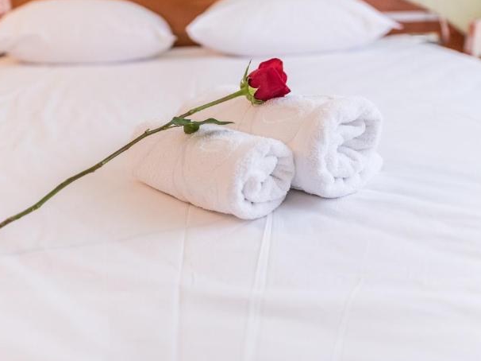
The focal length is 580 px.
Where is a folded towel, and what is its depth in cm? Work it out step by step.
Pixel: (310, 137)
Endpoints: (198, 97), (382, 161)
Size in the image = √((382 - 198)² + (161 - 97)²) = 195 px
True size ≈ 26.2 cm
Distance = focal length · true size / size in the image = 580 · 26.2 / 195 = 77.9 cm
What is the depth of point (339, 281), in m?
0.626
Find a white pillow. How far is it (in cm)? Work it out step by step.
Pixel: (288, 21)
Endpoints: (186, 29), (392, 19)
Size in the image = √((392 - 186)² + (29 - 19)²) = 206 px
True size ≈ 57.2 cm
Distance = focal length · true size / size in the image = 580 · 57.2 / 206 = 161.0 cm
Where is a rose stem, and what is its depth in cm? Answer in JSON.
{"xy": [85, 172], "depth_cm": 74.5}
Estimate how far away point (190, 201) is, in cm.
76.9
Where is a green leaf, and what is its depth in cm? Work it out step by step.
Pixel: (196, 124)
Endpoints: (172, 123), (232, 122)
Size in the image = √((232 - 172)² + (123 - 122)²) = 60 px
True size ≈ 8.0 cm
Distance = focal length · true size / size in the image = 580 · 8.0 / 60 = 77.3 cm
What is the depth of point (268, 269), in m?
0.650
